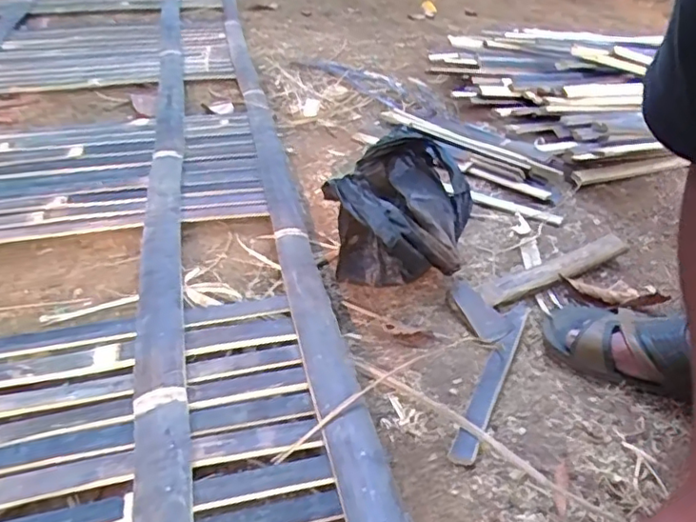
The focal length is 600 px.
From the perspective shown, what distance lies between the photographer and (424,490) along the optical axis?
20.85 inches

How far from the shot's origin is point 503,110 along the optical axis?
1154mm

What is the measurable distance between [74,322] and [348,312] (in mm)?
303

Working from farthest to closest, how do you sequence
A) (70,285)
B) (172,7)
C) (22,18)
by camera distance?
1. (172,7)
2. (22,18)
3. (70,285)

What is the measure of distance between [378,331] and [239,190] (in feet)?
1.092

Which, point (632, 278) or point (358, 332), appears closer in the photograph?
point (358, 332)

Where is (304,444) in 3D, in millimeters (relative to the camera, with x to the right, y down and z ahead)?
(-37, 155, 516)

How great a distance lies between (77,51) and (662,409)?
140.8 cm

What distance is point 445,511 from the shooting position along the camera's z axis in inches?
20.13

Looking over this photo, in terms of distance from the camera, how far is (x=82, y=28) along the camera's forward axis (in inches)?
63.46

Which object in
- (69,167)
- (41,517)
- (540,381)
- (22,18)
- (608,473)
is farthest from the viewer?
(22,18)

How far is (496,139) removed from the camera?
1.065m

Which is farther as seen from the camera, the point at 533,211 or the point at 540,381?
the point at 533,211

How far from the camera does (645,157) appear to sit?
0.975 meters

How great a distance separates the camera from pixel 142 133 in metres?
1.053

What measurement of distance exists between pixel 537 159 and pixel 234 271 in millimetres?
529

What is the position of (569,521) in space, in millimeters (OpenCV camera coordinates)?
(186, 219, 496)

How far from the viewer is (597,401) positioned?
61.2 cm

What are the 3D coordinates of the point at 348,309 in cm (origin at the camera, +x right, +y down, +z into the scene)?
(0.2, 5.8, 72.9)

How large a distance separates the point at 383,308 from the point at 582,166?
444 mm

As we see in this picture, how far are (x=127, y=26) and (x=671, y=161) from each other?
137.1cm

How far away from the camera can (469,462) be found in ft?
1.787

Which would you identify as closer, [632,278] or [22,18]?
[632,278]
